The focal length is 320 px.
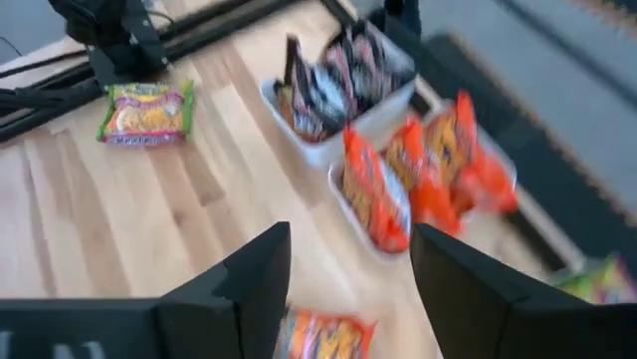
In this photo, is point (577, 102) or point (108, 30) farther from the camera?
point (577, 102)

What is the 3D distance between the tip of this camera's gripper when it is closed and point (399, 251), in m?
0.25

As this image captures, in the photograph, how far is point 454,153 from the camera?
0.39 m

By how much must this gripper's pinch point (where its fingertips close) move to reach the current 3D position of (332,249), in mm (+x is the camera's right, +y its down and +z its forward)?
(4, 75, 330)

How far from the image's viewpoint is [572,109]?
4.706 feet

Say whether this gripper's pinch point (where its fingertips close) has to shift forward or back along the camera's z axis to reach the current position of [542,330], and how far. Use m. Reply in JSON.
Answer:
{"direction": "back", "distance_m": 0.058}

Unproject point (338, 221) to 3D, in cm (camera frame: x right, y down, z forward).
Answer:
(2.4, 5.7, 45.4)

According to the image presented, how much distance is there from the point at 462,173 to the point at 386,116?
130 millimetres

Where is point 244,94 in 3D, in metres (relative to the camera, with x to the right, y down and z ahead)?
(-0.133, -0.148, 0.547)

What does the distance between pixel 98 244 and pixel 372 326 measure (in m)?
0.40

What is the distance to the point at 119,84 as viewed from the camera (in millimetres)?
538

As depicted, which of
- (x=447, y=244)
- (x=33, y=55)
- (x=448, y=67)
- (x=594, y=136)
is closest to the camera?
(x=447, y=244)

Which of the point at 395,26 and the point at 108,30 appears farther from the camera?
the point at 395,26

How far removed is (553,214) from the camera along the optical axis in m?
1.21

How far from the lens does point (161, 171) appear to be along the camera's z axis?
0.50 meters

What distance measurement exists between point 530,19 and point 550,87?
1.440 ft

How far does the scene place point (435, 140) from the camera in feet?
1.36

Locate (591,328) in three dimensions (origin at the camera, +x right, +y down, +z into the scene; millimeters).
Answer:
(37, 20, 43)

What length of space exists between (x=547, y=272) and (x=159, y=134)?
0.57 m

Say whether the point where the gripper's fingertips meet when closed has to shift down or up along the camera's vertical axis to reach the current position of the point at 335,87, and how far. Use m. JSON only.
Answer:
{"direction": "up", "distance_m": 0.142}

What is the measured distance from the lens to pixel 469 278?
71 mm

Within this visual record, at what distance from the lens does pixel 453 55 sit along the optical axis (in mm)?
1575

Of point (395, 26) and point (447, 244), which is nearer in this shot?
point (447, 244)

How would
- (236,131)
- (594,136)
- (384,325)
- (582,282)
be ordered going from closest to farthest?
(582,282)
(384,325)
(236,131)
(594,136)

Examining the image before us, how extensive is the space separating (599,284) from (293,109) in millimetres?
383

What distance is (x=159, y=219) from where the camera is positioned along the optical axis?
46.7cm

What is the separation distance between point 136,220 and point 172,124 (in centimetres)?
15.4
